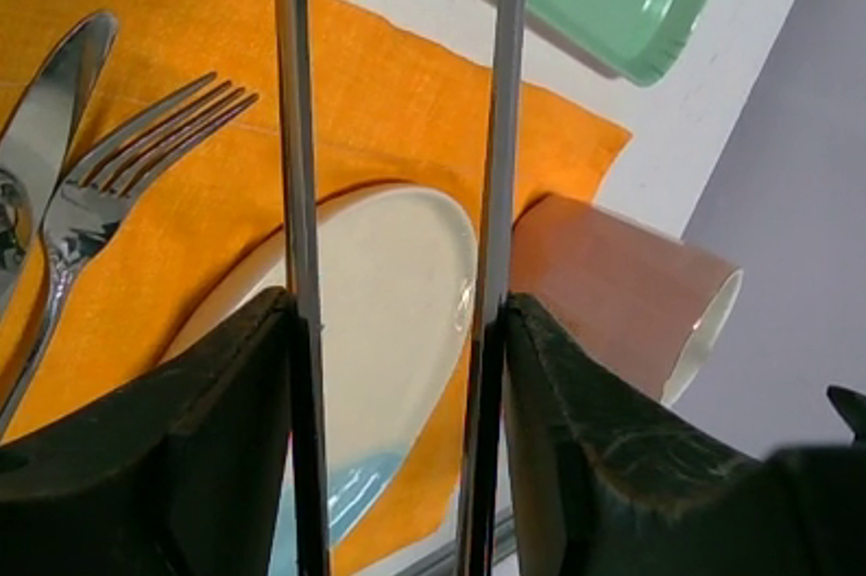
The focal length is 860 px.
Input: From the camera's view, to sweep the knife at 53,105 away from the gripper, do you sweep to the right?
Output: no
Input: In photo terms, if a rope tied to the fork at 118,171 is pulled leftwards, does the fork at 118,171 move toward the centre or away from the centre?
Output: away from the centre
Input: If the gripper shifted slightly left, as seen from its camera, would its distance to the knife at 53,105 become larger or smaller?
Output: smaller
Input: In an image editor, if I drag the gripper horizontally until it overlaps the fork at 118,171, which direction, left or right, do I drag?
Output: left
